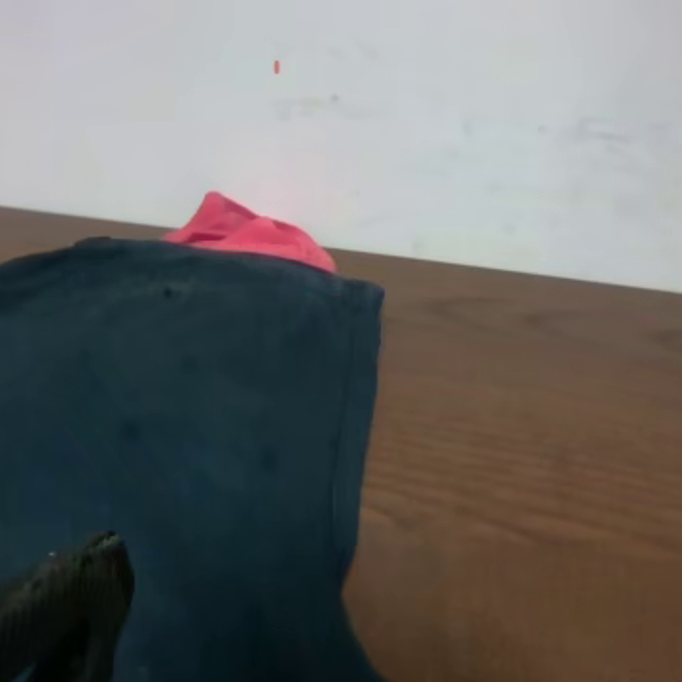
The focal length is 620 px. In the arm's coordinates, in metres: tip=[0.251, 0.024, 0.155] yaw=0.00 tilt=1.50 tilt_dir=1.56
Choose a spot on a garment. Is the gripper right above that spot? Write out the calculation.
Garment: at (120, 387)
Going straight down, the gripper lands: below the picture
Gap right in the picture ≈ -0.135 m
Gap up in the picture ≈ 0.182 m
Picture right, in the arm's axes = (cos(yaw), sin(yaw)) = (cos(0.00), sin(0.00)) = (1.000, 0.000)
Picture up, in the arm's axes = (-sin(yaw), cos(yaw)) = (0.000, 1.000)
Move = gap right × picture right + gap up × picture up = -0.135 × (1.000, 0.000) + 0.182 × (0.000, 1.000) = (-0.135, 0.182) m
Goal = tip + move = (0.251, 0.024) + (-0.135, 0.182) = (0.116, 0.206) m
Length of the move = √((-0.135)² + 0.182²) = 0.227 m
Lined up (within 0.02 m)? 0.227 ≥ 0.02, so no
